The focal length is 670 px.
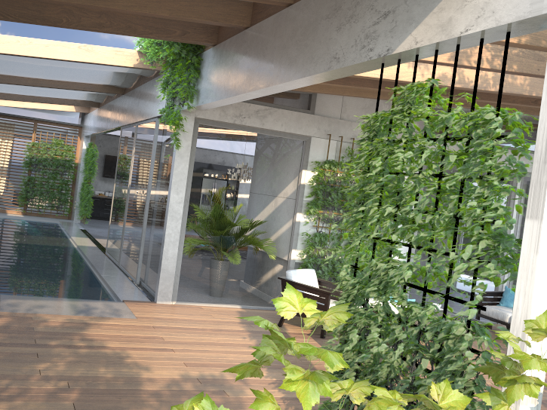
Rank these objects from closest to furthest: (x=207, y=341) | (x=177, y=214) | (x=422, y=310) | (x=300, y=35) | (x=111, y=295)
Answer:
(x=422, y=310) < (x=300, y=35) < (x=207, y=341) < (x=177, y=214) < (x=111, y=295)

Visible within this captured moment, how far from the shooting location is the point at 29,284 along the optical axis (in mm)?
9916

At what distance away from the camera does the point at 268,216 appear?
32.5 ft

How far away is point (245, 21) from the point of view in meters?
6.89

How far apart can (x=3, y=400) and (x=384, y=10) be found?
150 inches

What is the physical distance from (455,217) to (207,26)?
5.18 m

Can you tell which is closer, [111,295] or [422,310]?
[422,310]

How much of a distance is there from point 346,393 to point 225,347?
5.30 m

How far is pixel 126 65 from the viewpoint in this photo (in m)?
10.2

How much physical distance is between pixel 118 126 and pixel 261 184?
5835 millimetres

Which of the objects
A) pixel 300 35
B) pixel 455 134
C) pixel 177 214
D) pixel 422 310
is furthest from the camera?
pixel 177 214

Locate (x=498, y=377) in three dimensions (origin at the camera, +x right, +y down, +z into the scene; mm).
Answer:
(835, 641, 2507)

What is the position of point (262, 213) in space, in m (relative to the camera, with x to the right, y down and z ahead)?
(-0.17, 0.13, 9.86)

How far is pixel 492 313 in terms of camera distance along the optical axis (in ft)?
34.3

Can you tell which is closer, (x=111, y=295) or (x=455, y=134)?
(x=455, y=134)

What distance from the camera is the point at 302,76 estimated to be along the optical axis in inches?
214

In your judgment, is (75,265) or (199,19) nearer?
(199,19)

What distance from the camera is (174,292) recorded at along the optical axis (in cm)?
940

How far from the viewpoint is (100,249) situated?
48.4 feet

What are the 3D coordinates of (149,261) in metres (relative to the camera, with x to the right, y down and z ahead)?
(-1.94, 0.88, 10.46)

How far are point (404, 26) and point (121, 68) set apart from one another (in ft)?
25.9

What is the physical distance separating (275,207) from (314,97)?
1.75 metres

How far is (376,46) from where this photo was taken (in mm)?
4376
